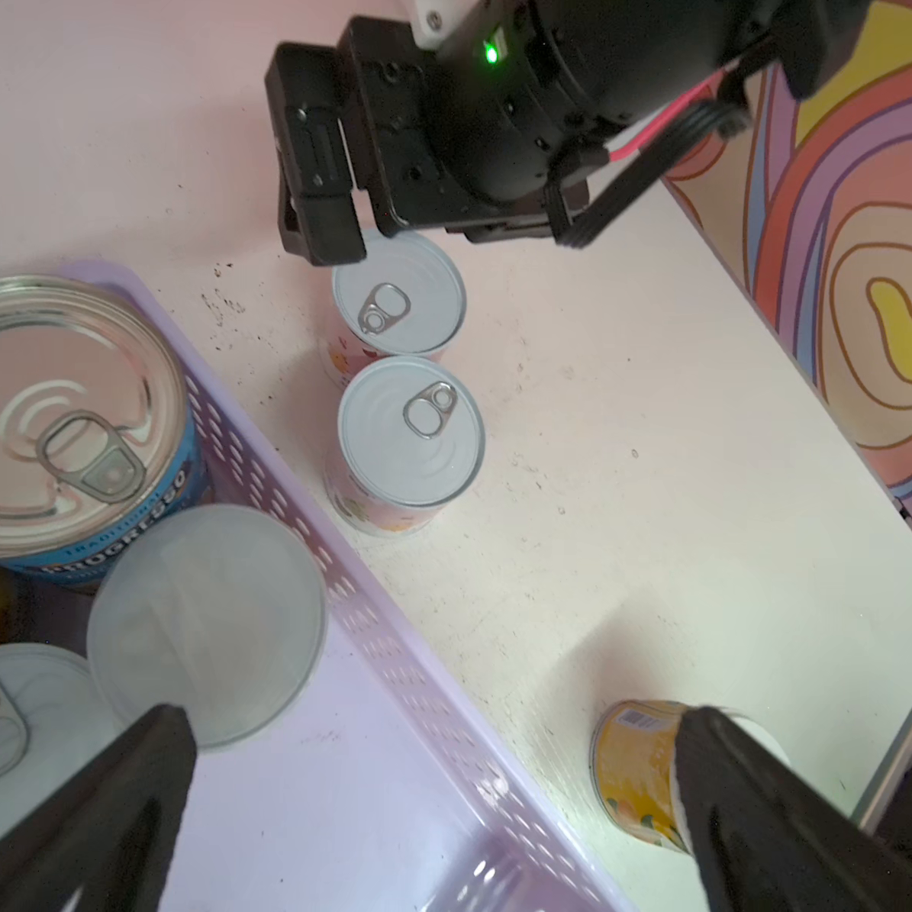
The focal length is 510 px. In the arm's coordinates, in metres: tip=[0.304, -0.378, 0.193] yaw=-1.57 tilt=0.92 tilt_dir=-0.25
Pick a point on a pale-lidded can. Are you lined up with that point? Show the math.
Pale-lidded can: at (20, 443)
Spot straight below the gripper: (319, 704)
Gap right in the image ~ -0.107 m
Gap up in the image ~ 0.070 m
Image right, in the arm's axes = (cos(yaw), sin(yaw)) = (cos(-1.57), sin(-1.57)) = (0.001, -1.000)
Image up, in the arm's axes = (-sin(yaw), cos(yaw)) = (1.000, 0.001)
Move = gap right * image right + gap up * image up = -0.107 * (0.001, -1.000) + 0.070 * (1.000, 0.001) = (0.070, 0.107) m
New position = tip + move = (0.304, -0.378) + (0.070, 0.107) = (0.374, -0.271) m
Length of the move = sqrt(0.070**2 + 0.107**2) = 0.128 m
Lined up (within 0.02 m)? 0.128 >= 0.02, so no
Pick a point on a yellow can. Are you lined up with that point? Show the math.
Yellow can: at (630, 761)
Spot straight below the gripper: (319, 704)
Gap right in the image ~ 0.149 m
Gap up in the image ~ -0.024 m
Image right, in the arm's axes = (cos(yaw), sin(yaw)) = (cos(-1.57), sin(-1.57)) = (0.001, -1.000)
Image up, in the arm's axes = (-sin(yaw), cos(yaw)) = (1.000, 0.001)
Move = gap right * image right + gap up * image up = 0.149 * (0.001, -1.000) + (-0.024) * (1.000, 0.001) = (-0.024, -0.149) m
New position = tip + move = (0.304, -0.378) + (-0.024, -0.149) = (0.280, -0.527) m
Length of the move = sqrt((-0.024)**2 + (-0.149)**2) = 0.151 m
Lined up (within 0.02 m)? 0.151 >= 0.02, so no
